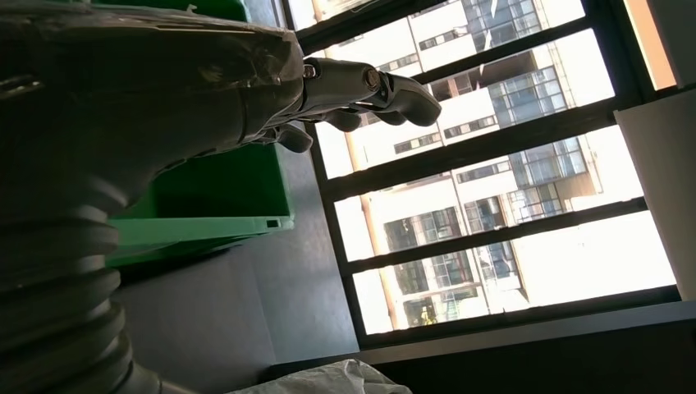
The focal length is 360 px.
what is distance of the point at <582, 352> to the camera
328 millimetres
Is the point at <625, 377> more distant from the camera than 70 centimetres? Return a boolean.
false
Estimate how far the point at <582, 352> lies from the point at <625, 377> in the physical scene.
39 millimetres
